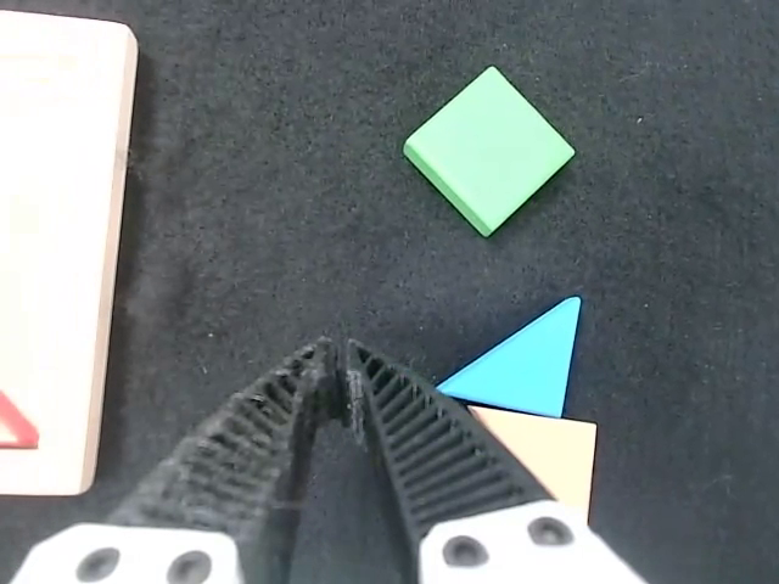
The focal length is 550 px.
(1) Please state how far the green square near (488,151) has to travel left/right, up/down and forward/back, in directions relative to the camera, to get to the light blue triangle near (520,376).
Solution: right: 0.7 cm, down: 6.3 cm, back: 0.7 cm
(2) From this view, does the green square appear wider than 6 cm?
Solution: no
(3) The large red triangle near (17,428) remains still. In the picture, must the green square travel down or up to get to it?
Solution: down
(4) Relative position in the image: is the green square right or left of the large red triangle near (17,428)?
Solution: right
